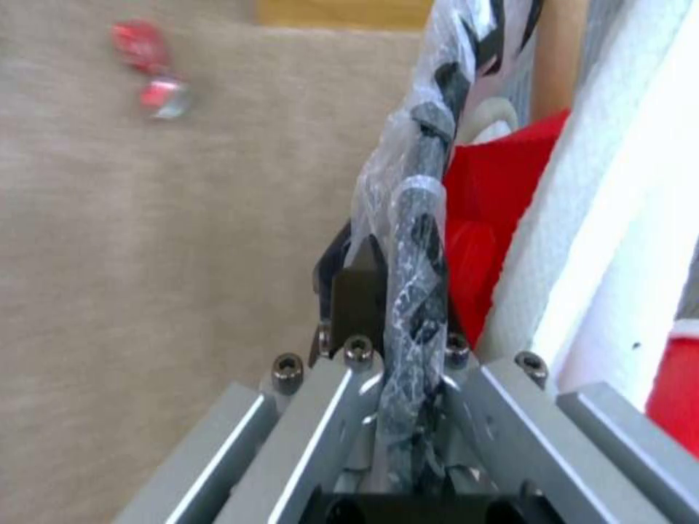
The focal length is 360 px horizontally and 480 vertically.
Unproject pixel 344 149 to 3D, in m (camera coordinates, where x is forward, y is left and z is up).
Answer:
(0.531, 0.006, 0.128)

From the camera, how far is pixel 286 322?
446mm

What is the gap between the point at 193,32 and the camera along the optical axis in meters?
0.53

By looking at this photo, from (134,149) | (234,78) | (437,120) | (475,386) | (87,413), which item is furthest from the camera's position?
(234,78)

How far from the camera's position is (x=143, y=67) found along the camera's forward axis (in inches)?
18.51

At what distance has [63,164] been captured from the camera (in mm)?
434

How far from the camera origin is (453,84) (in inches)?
5.06

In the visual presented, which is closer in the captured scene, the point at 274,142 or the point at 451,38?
the point at 451,38

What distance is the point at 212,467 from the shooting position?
0.07 meters

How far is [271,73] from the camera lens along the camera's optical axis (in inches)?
21.17

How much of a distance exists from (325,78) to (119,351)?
0.40m

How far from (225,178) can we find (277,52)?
0.18 meters

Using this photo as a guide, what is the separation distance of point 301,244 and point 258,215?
0.210ft

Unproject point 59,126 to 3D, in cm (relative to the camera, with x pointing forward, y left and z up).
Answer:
(44.5, 36.6, 13.0)

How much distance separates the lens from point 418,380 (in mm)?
98

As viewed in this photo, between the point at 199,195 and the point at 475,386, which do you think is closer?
the point at 475,386

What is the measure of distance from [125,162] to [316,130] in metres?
0.26

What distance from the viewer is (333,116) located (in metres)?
0.54

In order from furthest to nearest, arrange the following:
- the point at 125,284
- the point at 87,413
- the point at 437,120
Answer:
the point at 125,284
the point at 87,413
the point at 437,120

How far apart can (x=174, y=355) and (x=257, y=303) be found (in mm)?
103

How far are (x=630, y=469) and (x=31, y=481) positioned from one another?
48.0cm

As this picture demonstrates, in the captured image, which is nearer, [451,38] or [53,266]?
[451,38]

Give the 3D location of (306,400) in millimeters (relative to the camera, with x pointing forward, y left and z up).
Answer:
(82, 10, -24)
